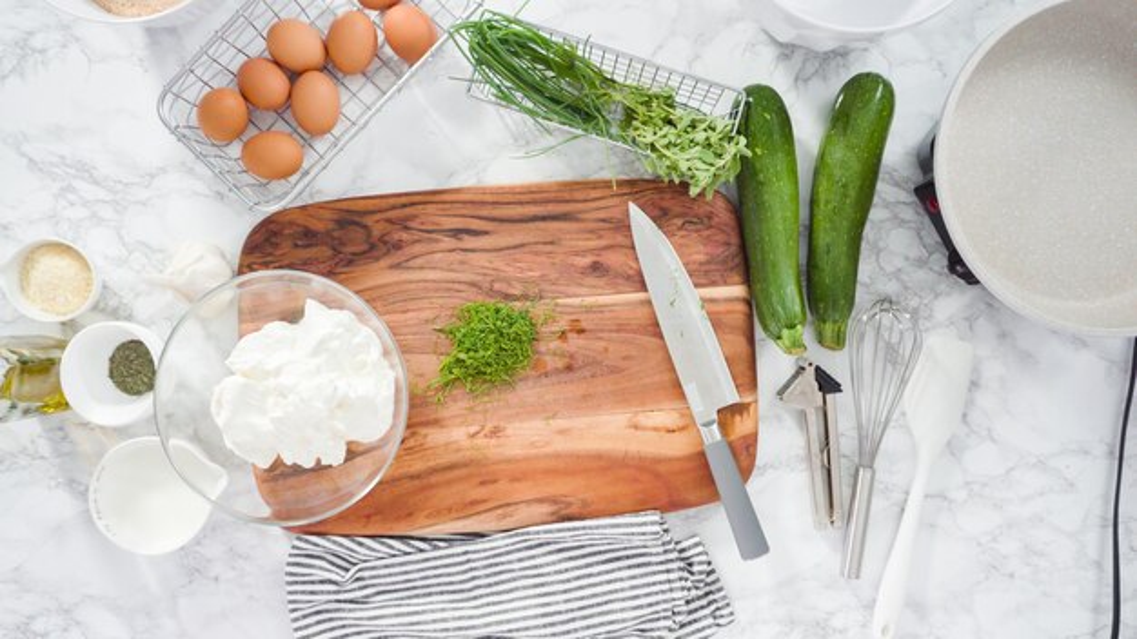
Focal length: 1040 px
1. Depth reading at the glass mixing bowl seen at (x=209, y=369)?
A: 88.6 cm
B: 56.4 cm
A: 88.6 cm
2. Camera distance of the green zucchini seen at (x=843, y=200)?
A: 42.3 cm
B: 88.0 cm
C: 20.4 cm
B: 88.0 cm
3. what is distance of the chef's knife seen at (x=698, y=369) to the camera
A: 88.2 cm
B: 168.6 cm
A: 88.2 cm
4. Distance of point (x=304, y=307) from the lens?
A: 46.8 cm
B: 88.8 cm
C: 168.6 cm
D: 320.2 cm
B: 88.8 cm
